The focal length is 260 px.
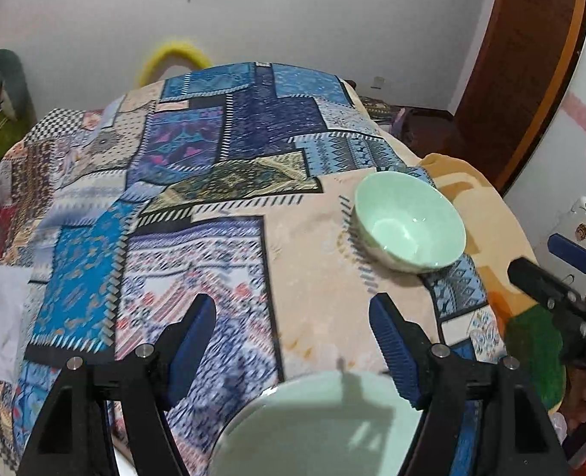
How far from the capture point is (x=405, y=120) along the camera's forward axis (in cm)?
131.9

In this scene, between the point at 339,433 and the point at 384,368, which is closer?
the point at 339,433

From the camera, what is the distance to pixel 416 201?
322 mm

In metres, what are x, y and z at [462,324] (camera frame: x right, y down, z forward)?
(0.191, 0.099, 0.242)

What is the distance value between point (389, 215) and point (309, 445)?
284 millimetres

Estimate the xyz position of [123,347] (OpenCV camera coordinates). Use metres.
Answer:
(-0.171, 0.112, 0.210)

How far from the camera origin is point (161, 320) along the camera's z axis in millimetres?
234

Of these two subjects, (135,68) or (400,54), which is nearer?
(135,68)

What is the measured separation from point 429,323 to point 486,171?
1.89 metres

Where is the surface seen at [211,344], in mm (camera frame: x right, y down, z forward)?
(-74, 98, 218)

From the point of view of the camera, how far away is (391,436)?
164 mm

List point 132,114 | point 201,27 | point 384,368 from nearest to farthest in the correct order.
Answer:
point 384,368
point 132,114
point 201,27

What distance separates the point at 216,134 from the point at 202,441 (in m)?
0.54

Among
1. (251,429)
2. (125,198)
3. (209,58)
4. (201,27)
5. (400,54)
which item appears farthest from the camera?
(400,54)

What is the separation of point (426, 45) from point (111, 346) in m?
2.14

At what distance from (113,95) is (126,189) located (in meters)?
1.14

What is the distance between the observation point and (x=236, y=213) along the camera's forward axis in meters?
0.30

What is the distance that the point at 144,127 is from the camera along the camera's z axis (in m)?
0.52

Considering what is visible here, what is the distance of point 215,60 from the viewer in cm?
113.0

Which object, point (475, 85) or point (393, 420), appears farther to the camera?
point (475, 85)

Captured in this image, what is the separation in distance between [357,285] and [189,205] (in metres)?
0.22

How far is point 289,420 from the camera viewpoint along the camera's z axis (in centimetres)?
16.9

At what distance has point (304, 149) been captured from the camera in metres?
0.46
